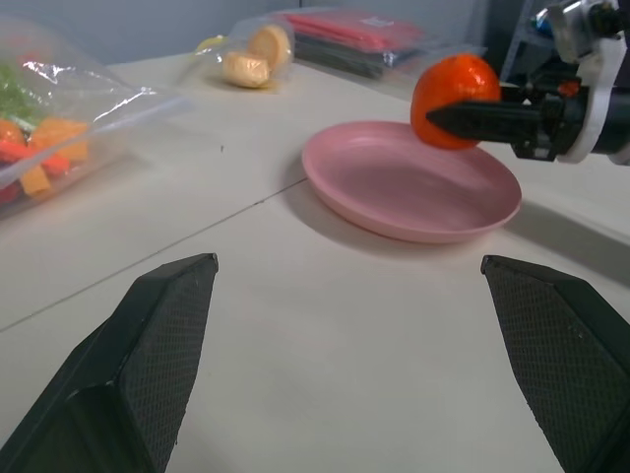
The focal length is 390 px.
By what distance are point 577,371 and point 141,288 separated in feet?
0.263

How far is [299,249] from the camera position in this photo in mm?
279

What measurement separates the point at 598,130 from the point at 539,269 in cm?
22.8

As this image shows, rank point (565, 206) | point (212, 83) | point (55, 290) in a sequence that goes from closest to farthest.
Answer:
point (55, 290) < point (565, 206) < point (212, 83)

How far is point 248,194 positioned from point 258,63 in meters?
0.266

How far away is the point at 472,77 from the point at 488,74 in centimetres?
1.6

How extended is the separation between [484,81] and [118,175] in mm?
297

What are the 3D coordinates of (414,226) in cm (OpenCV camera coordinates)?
(7.7, -0.9, 30.4)

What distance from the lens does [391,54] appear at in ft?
1.884

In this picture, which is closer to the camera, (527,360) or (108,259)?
(527,360)

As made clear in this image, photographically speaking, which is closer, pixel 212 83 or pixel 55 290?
pixel 55 290

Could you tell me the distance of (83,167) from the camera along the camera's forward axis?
308 millimetres

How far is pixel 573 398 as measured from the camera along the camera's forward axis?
68mm

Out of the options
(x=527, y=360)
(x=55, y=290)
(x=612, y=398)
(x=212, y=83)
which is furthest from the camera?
(x=212, y=83)

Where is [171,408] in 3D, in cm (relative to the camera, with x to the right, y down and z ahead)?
(-2.7, 3.1, 7.1)

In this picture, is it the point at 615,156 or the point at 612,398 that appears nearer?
the point at 612,398

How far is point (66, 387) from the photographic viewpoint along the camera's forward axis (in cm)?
5.6

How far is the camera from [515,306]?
8.5 centimetres

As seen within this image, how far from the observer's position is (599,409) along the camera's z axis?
0.202 feet

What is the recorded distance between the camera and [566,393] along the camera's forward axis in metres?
0.070

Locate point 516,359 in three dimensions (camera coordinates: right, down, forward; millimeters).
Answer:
(46, 28, 89)

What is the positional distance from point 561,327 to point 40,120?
0.370m

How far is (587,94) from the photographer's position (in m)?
0.253
